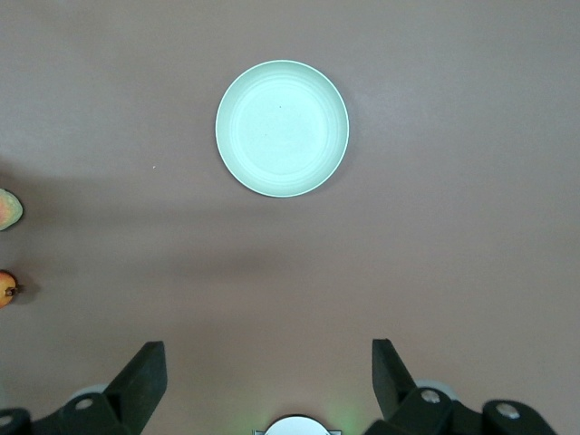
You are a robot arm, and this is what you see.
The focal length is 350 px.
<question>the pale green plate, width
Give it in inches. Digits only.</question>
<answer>8.9</answer>
